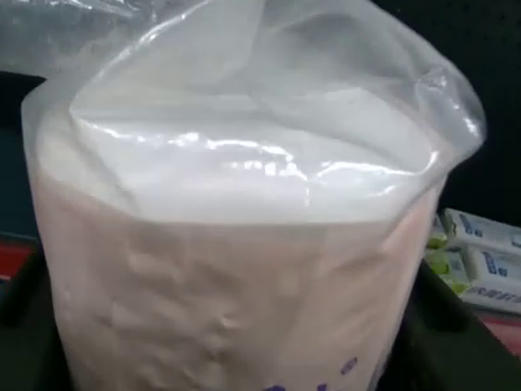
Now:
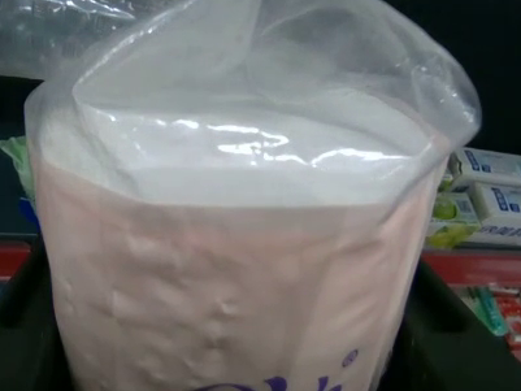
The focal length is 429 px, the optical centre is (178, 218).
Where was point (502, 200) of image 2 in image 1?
[491, 264]
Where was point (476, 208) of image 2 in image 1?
[466, 268]
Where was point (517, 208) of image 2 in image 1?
[505, 273]
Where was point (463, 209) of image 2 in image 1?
[454, 268]
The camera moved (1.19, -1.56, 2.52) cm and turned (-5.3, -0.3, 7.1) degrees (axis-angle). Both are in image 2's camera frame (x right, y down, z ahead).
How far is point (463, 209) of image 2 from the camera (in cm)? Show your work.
Same point in image 1: (454, 268)
Lens distortion: small
Corrected for the turn = (454, 268) rotated by (5.3, 0.3, -7.1) degrees = (458, 194)
Shift in y = 194 − 209 = -15 px
Pixels from centre = 194 − 218 = -24 px
Depth = (focal length × move down − pixels from centre × move ahead) / shift = (429 × (-1.56) − (-24) × 2.52) / (-15) = (-669.24 − (-60.48)) / (-15) = -608.76 / (-15) = 40.6 cm
